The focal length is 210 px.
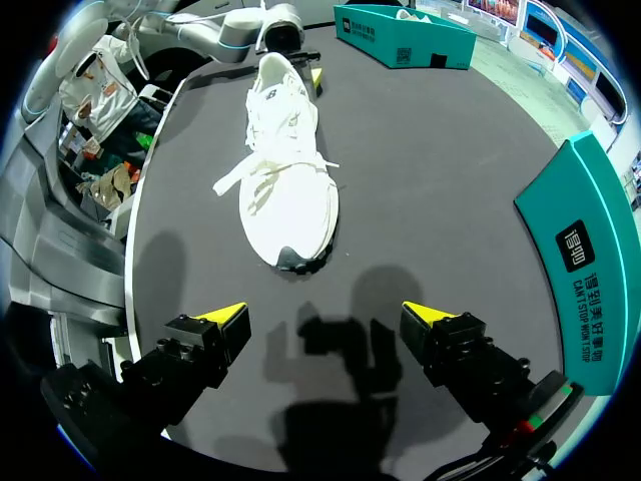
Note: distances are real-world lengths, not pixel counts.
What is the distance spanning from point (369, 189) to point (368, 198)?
1.3cm

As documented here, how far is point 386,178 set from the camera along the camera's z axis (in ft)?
0.84

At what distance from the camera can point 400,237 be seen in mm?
223

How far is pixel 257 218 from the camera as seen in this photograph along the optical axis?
0.20 meters

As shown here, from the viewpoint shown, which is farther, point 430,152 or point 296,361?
point 430,152

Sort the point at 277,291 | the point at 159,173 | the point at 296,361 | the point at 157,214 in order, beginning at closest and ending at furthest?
the point at 296,361
the point at 277,291
the point at 157,214
the point at 159,173

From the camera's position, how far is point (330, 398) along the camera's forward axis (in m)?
0.16

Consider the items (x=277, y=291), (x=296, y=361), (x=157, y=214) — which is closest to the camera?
(x=296, y=361)

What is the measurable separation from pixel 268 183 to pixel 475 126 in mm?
369

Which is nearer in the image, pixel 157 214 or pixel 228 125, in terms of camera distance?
pixel 157 214

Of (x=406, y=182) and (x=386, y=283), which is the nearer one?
(x=386, y=283)

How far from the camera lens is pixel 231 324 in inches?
3.41

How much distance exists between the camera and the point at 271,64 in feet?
0.67

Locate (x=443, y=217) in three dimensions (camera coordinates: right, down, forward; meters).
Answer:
(0.140, -0.015, 0.225)

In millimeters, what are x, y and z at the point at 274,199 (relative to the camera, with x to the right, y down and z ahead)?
(-47, -29, 194)

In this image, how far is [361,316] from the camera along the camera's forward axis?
0.642ft

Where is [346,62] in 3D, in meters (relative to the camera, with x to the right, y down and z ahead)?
(0.053, -0.422, 0.410)

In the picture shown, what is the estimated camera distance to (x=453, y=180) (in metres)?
0.24

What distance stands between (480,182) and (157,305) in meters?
0.49

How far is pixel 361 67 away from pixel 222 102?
34.1 cm

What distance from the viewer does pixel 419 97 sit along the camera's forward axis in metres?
0.32

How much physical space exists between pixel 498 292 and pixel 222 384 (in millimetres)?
336

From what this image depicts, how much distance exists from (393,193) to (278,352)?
0.22 meters
